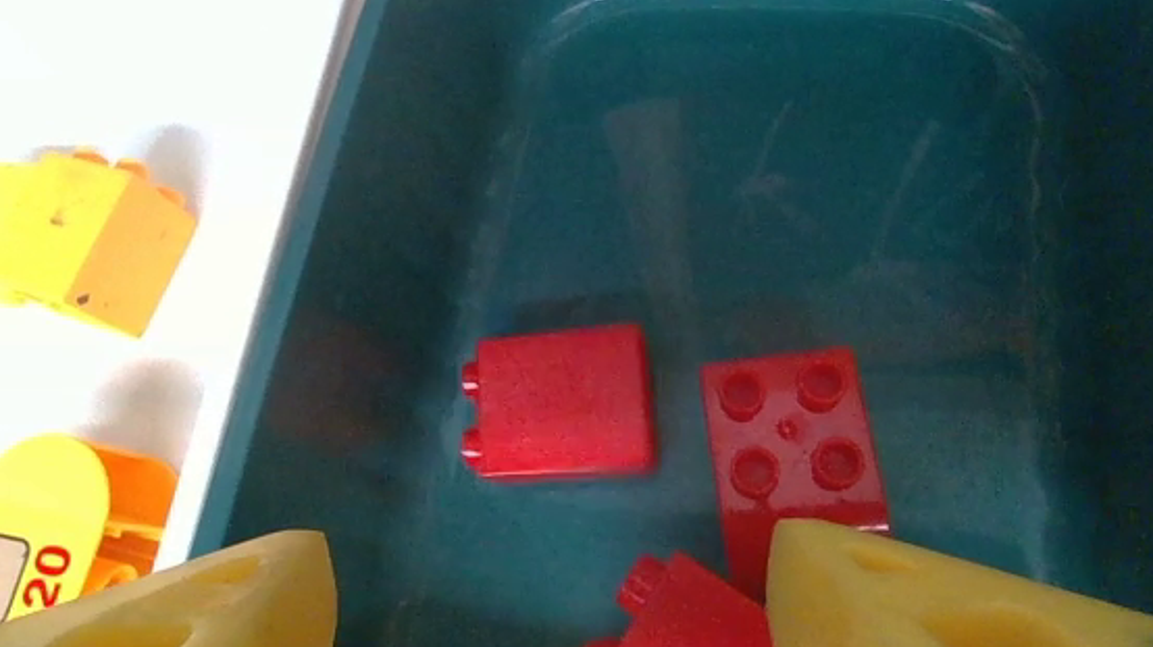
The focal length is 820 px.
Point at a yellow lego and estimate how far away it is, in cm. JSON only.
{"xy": [61, 238], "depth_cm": 21.1}
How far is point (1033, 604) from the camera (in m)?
0.068
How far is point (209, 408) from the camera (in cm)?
14.8
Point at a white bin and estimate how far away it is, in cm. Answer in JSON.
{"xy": [175, 9], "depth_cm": 26.6}
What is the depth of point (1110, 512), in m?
0.154
